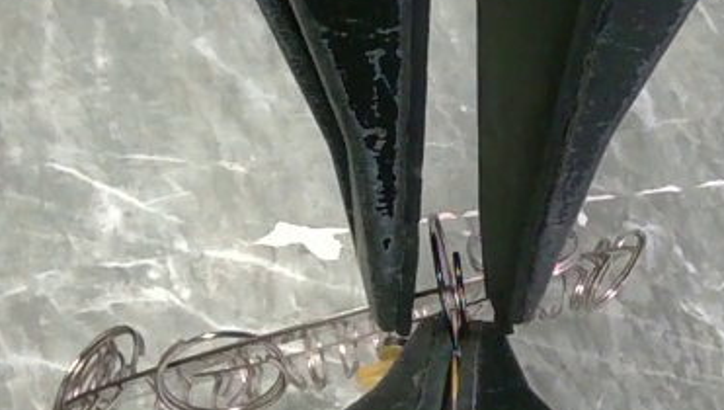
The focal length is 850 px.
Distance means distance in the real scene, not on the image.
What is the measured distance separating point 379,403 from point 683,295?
1.115ft

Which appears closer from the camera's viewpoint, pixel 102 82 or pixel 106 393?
pixel 106 393

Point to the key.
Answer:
(379,375)

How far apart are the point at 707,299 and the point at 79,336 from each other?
28.7 centimetres

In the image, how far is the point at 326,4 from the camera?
0.088 meters

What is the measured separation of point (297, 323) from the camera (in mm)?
348

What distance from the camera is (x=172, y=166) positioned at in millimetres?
350

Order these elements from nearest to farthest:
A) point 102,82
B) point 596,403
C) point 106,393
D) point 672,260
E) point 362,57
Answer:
point 362,57 → point 106,393 → point 102,82 → point 596,403 → point 672,260

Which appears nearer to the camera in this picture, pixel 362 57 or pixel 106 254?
pixel 362 57

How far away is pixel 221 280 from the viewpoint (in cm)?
34.4

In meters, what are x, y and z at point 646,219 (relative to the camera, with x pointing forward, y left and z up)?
(0.407, -0.142, -0.007)

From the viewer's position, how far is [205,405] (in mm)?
331

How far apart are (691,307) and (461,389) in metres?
0.333

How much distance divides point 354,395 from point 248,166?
0.103 metres

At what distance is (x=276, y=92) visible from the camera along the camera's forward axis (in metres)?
0.369

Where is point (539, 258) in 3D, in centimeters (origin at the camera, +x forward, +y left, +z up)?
(11.9, -2.5, -0.8)

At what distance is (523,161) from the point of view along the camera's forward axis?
0.115 m

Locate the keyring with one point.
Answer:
(223, 375)

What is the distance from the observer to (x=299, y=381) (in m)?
0.342
